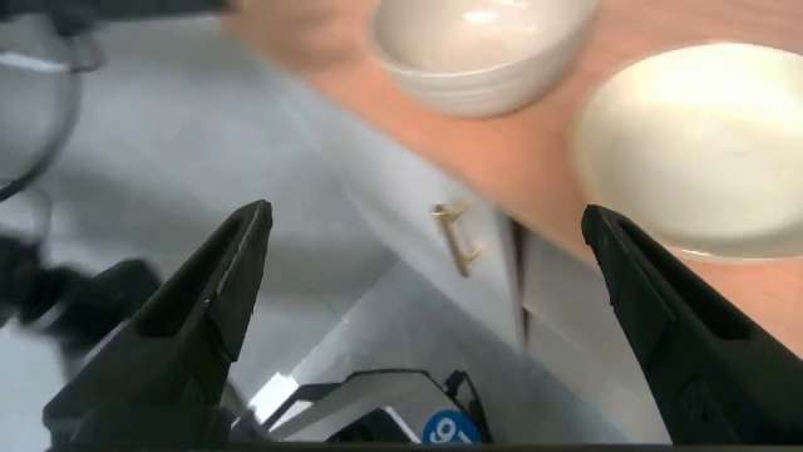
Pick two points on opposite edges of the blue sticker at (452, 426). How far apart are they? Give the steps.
Physical size: about 9.0 cm
Edge pixels: (424, 426), (476, 426)
Apparent size = 476 - 424 = 52 px
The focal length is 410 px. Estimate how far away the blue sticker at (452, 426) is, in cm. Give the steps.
Depth = focal length * physical size / apparent size = 410 * 9.0 / 52 = 71.0 cm
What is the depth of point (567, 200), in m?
0.269
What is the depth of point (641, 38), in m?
0.308
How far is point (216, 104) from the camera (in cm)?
64.9
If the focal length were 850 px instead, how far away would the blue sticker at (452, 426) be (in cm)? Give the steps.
Depth = focal length * physical size / apparent size = 850 * 9.0 / 52 = 147.1 cm
